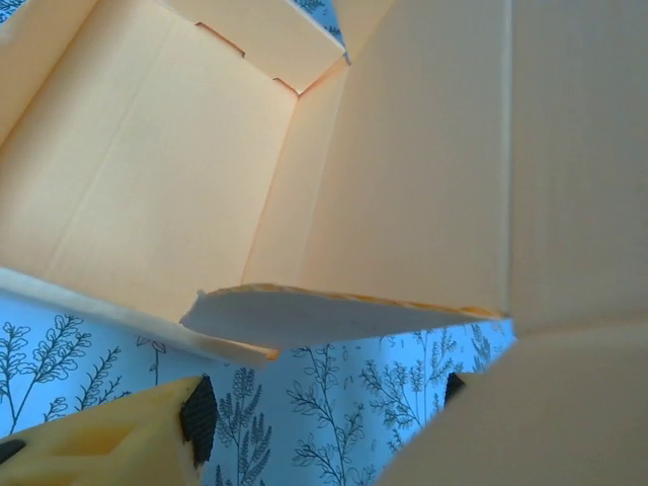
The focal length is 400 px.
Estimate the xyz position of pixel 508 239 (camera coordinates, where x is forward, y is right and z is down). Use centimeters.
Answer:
(8.1, 3.7, -0.1)

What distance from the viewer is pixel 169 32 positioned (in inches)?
7.14

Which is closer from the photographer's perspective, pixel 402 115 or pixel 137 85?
pixel 402 115

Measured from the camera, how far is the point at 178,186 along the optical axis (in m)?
0.170

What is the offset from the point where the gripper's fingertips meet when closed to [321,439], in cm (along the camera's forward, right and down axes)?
(9.6, -0.4, 5.9)

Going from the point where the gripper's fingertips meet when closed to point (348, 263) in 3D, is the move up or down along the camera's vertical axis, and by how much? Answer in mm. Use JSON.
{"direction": "up", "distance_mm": 29}

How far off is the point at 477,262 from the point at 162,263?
12.4cm

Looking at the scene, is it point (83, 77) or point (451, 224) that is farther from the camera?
point (83, 77)

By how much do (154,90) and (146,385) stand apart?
12.2cm

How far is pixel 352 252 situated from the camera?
12.9 centimetres

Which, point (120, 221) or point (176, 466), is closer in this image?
point (176, 466)

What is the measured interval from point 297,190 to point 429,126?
7.6 centimetres

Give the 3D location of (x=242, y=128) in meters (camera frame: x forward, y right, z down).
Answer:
(0.196, -0.042, -0.057)

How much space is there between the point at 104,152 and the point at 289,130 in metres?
0.092

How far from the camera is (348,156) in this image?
0.153 meters

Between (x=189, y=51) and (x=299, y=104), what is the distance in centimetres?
6.0

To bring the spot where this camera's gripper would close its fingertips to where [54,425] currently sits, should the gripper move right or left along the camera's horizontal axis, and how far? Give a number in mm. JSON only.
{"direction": "left", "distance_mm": 48}

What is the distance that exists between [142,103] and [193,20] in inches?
2.19

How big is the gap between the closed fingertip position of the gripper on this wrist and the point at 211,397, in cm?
2.8

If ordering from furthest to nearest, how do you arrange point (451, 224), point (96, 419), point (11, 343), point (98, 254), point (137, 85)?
point (137, 85), point (98, 254), point (11, 343), point (451, 224), point (96, 419)

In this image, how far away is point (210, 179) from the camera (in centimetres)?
17.9

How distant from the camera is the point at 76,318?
0.138 m

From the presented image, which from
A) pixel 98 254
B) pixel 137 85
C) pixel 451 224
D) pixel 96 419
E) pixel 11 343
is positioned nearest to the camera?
pixel 96 419

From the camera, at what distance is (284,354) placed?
7.32 inches

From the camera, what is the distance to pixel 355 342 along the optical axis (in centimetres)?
21.4

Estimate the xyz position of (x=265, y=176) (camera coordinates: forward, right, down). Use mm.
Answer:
(199, -31, -33)

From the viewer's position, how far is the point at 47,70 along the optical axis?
14.5 cm
